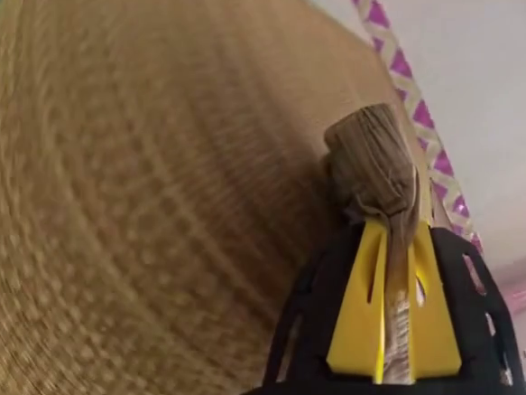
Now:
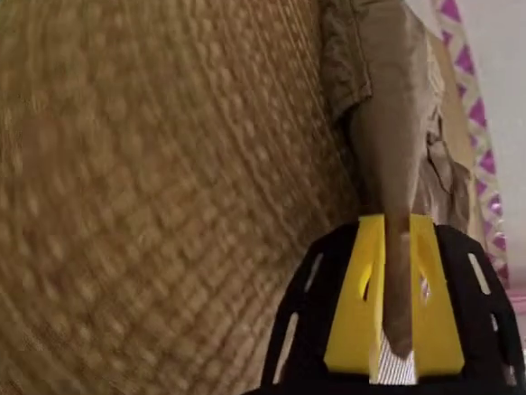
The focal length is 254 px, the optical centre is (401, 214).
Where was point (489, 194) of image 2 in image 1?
[452, 197]
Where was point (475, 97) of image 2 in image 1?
[417, 99]
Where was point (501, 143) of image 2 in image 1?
[451, 141]
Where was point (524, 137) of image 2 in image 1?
[475, 130]
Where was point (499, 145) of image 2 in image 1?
[449, 144]
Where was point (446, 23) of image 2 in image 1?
[375, 31]
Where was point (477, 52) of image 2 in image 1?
[411, 55]
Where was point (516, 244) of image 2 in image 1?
[490, 242]
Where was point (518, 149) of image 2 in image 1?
[471, 144]
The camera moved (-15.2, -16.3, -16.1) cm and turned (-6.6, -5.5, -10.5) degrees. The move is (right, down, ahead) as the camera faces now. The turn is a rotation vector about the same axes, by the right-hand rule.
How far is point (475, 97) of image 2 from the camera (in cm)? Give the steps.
Match in image 1: (417, 99)
Lens distortion: too large to triangulate
Depth by eye ≈ 244.1 cm
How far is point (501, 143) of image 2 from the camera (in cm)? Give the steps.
Match in image 1: (451, 141)
Lens distortion: too large to triangulate
Depth by eye ≈ 268.2 cm
